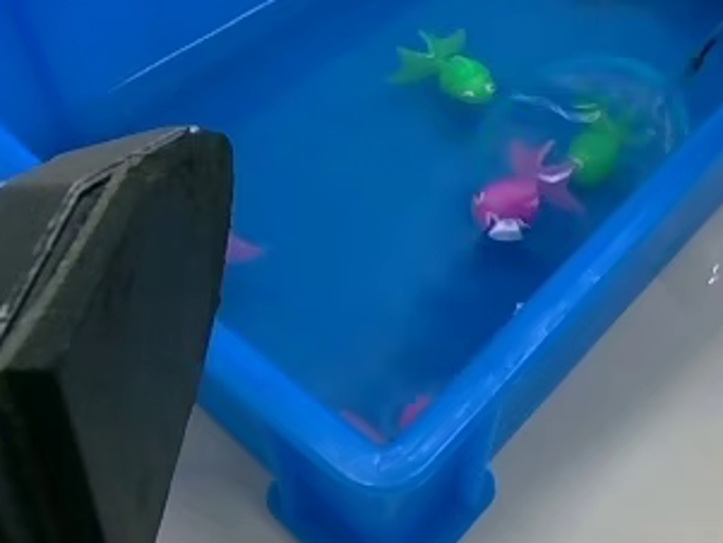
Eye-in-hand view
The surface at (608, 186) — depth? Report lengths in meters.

Maybe 0.298 meters.

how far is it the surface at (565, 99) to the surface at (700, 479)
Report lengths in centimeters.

Roughly 13.8 centimeters.

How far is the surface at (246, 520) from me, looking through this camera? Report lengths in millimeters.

I'd estimate 245 millimeters.

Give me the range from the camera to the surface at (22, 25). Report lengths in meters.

Its depth is about 0.277 meters.

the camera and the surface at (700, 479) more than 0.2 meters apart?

Yes

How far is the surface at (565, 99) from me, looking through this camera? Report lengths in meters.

0.319 meters.

